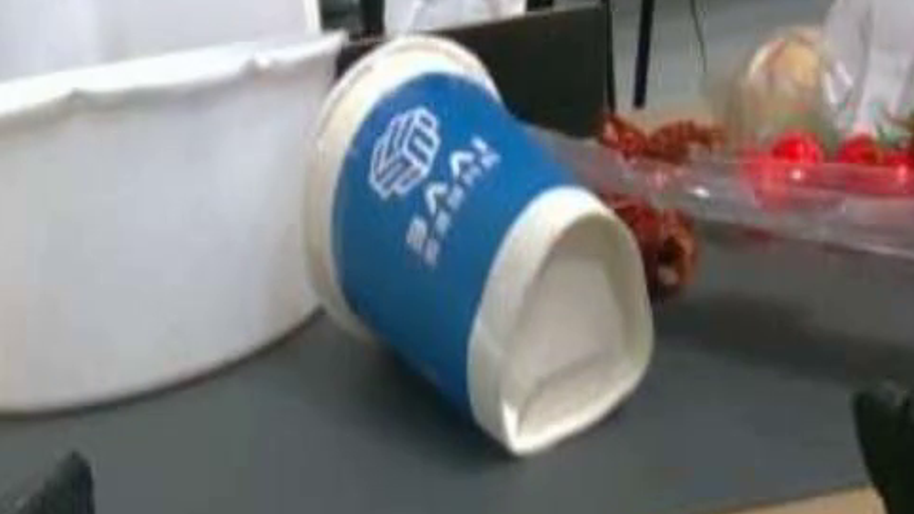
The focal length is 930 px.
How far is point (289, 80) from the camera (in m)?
0.347
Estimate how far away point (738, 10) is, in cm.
283.8
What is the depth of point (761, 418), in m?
0.262
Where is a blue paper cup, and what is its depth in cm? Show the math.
Location: (463, 253)
Endpoints: (326, 98), (606, 415)
Size in the image = sqrt((606 - 326)**2 + (415 - 98)**2) = 423 px
Real size ~ 12.7 cm
Distance = focal length * real size / size in the image = 930 * 12.7 / 423 = 27.9 cm
